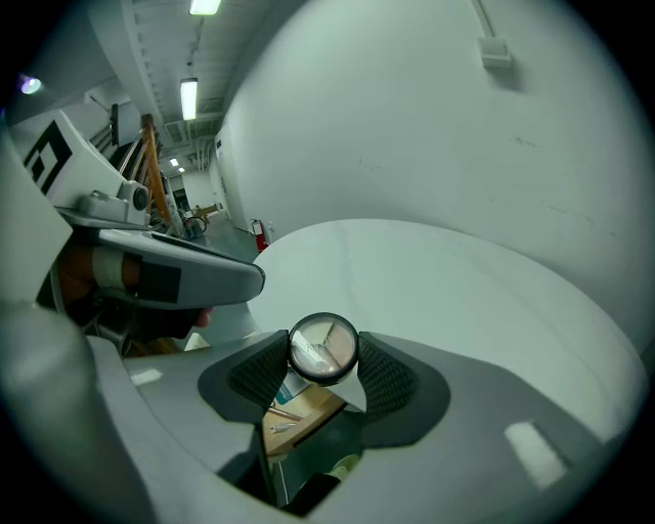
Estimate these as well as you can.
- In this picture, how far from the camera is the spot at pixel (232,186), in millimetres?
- 2325mm
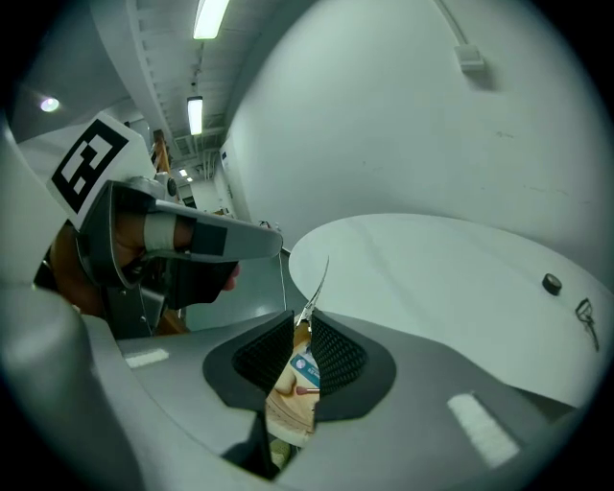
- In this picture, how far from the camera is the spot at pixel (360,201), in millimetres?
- 731mm
